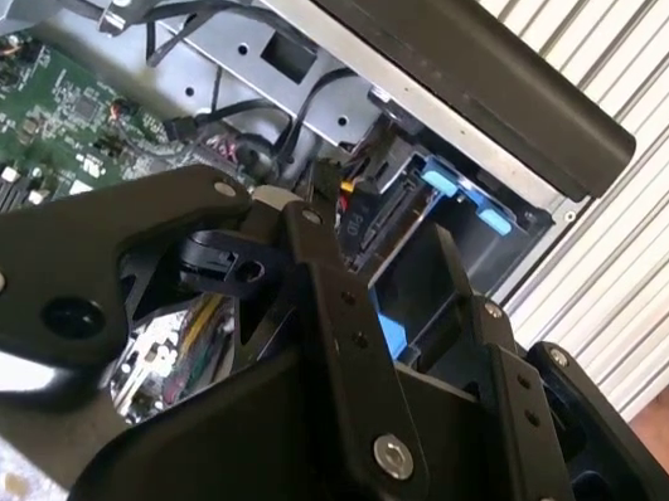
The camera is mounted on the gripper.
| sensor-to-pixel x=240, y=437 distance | 66 mm |
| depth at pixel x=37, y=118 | 335 mm |
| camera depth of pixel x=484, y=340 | 108 mm |
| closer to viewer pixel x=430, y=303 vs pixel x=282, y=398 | Pixel x=282, y=398 |
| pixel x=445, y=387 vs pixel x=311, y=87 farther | Pixel x=311, y=87 |
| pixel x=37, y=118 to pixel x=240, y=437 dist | 345 mm |
